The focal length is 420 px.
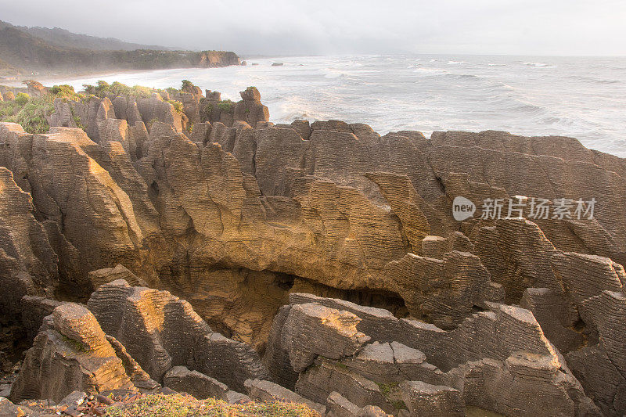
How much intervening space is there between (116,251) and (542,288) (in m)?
9.79

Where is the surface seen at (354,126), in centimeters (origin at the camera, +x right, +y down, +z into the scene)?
(118, -232, 1176)

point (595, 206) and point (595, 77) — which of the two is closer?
point (595, 206)

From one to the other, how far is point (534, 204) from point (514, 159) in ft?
3.76

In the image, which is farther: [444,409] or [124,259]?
[124,259]

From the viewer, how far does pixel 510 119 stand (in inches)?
1458

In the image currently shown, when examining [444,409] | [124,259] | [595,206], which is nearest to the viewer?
[444,409]

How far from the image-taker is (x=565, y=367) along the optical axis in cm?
640

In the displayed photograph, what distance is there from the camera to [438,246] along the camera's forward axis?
29.1ft

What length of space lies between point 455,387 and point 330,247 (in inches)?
199

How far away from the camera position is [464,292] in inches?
324

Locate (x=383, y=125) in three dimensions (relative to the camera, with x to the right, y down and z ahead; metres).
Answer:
(5.67, -6.71, 33.75)

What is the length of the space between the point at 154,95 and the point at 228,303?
15.4 meters

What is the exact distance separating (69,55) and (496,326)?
90912 millimetres

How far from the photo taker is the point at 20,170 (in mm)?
10445

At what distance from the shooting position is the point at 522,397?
6113 millimetres

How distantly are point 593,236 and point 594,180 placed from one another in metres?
1.34

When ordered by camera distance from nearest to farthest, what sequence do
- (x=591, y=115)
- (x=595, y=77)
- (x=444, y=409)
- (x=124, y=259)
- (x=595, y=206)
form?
(x=444, y=409), (x=595, y=206), (x=124, y=259), (x=591, y=115), (x=595, y=77)

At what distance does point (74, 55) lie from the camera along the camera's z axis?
3088 inches

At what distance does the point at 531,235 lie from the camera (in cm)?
824

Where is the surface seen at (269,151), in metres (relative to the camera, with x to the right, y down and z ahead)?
(-1.24, -1.63, 11.92)

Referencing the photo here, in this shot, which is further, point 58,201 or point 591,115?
point 591,115

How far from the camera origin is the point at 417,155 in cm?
1045
